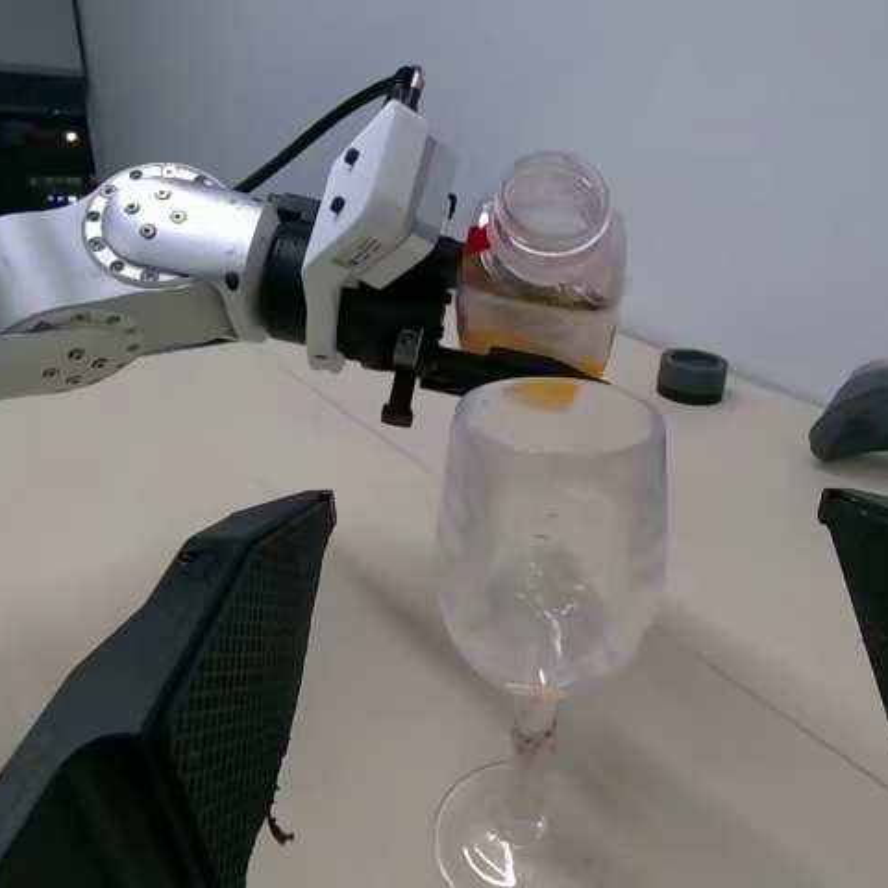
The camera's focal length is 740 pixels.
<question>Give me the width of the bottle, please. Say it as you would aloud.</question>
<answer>Six centimetres.</answer>
